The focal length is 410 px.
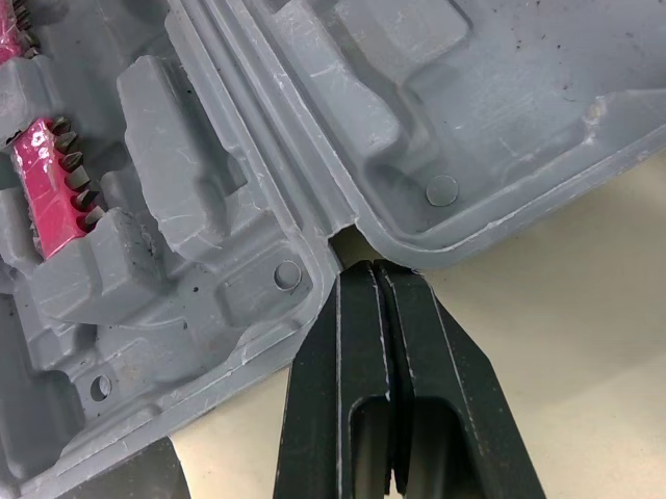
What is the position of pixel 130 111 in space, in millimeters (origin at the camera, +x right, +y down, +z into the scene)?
(-62, -43, 123)

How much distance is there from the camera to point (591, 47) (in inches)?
3.72

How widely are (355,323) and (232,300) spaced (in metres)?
0.05

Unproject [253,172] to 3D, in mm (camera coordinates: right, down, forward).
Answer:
(-23, -22, 113)

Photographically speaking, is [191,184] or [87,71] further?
[87,71]

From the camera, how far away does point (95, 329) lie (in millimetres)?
127

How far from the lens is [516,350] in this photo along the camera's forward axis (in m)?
0.09

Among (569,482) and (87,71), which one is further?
(87,71)

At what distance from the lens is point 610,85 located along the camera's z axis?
0.299 ft

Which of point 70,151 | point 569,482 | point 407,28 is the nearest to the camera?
point 569,482

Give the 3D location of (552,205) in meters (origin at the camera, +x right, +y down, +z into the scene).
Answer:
(0.044, -0.009, 0.081)

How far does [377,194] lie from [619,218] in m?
0.05

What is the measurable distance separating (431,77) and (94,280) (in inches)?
4.31

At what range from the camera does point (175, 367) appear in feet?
0.38

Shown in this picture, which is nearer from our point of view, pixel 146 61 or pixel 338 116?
pixel 338 116

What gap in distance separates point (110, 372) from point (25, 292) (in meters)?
0.04

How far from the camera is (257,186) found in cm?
11.2

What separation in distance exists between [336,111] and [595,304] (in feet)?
0.24

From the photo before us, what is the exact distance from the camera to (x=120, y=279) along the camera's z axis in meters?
0.12

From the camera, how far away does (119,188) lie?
12.8 cm

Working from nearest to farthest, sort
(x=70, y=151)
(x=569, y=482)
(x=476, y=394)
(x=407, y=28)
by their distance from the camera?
(x=476, y=394) < (x=569, y=482) < (x=407, y=28) < (x=70, y=151)

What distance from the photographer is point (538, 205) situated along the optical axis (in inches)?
3.24
